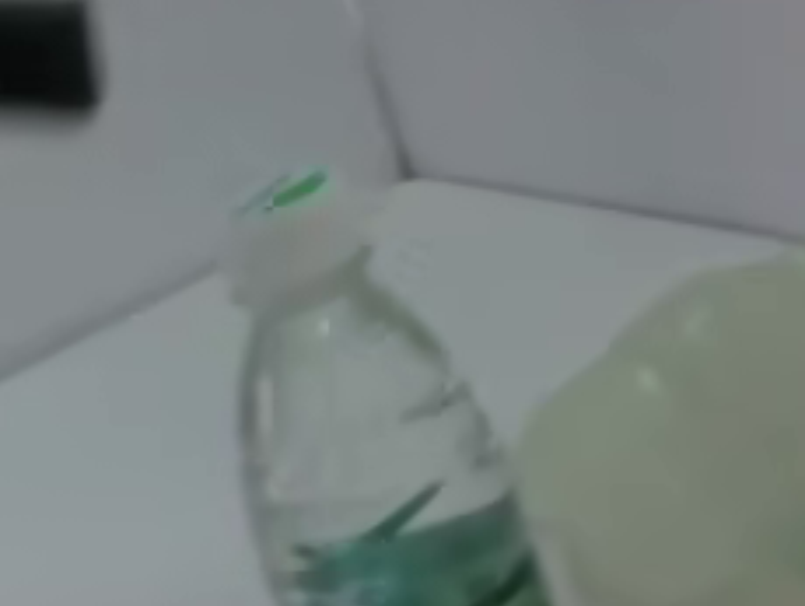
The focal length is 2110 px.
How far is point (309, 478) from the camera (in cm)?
47.2
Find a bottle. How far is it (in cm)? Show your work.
Position in the image: (390, 534)
Opposite edges: (277, 595), (520, 516)
Span in the image = sqrt((520 - 277)^2 + (595 - 516)^2) = 256 px
Real span ≈ 5.8 cm
Depth = focal length * real span / span in the image = 2110 * 5.8 / 256 = 47.8 cm
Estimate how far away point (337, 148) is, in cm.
102.7
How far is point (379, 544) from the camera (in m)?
0.469
